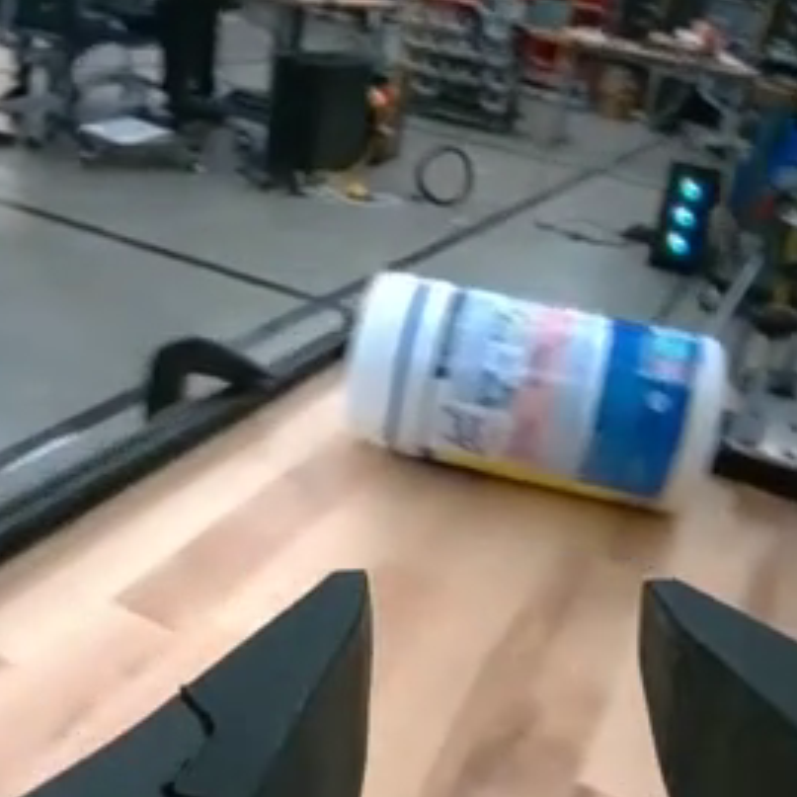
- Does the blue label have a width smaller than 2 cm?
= no
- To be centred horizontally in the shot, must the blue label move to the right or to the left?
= left
